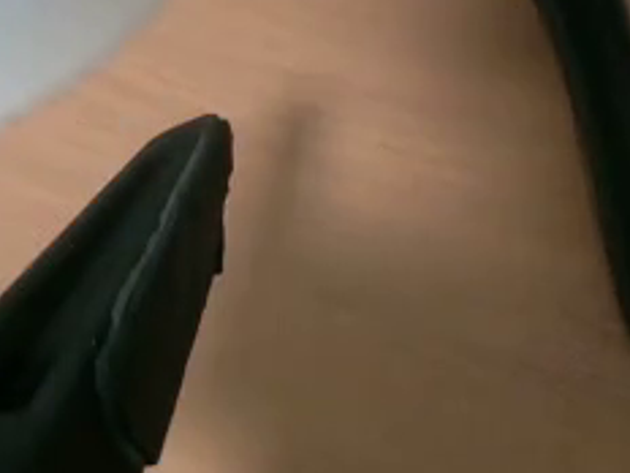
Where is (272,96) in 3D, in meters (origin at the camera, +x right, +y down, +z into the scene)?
(-0.008, -0.031, 0.199)

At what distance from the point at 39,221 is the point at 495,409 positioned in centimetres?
10.0

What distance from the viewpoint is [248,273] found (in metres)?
0.18

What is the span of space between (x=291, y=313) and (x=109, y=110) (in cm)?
6.2

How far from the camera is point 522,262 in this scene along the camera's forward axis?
0.18 meters

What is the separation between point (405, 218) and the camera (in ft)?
0.60

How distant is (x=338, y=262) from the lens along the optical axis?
0.18 meters

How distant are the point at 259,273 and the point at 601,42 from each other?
8.3 cm

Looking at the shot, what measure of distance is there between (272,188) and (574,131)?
2.58 inches

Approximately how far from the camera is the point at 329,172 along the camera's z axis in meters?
0.19

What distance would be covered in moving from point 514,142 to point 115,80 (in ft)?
0.29

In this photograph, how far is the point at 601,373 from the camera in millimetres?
166

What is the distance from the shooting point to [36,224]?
196 mm

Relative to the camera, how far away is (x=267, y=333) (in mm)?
179

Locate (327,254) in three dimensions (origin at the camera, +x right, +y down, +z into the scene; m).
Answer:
(0.003, 0.003, 0.184)

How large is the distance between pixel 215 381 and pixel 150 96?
0.213ft

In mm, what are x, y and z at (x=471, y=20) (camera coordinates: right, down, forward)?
(36, -50, 199)

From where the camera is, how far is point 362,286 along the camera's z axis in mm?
180
